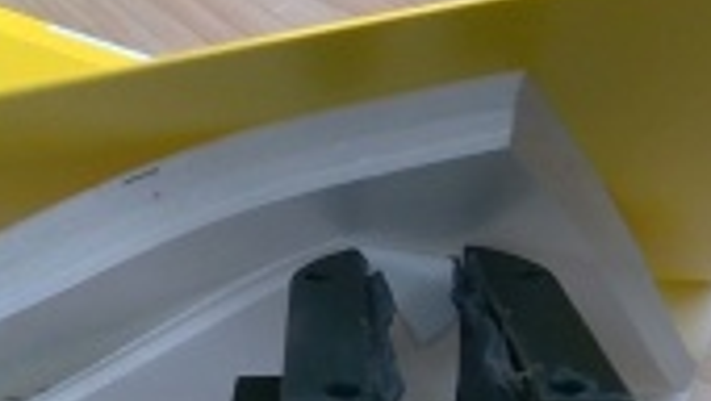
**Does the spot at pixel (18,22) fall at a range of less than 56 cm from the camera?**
yes

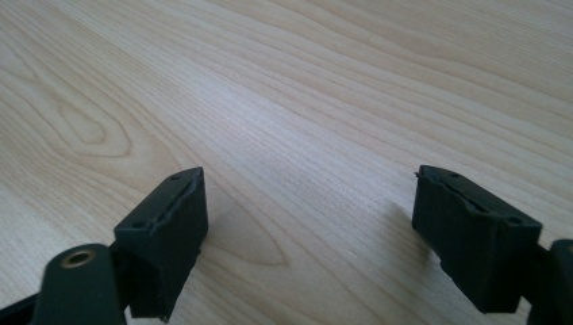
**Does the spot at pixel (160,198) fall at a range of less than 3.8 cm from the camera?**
no

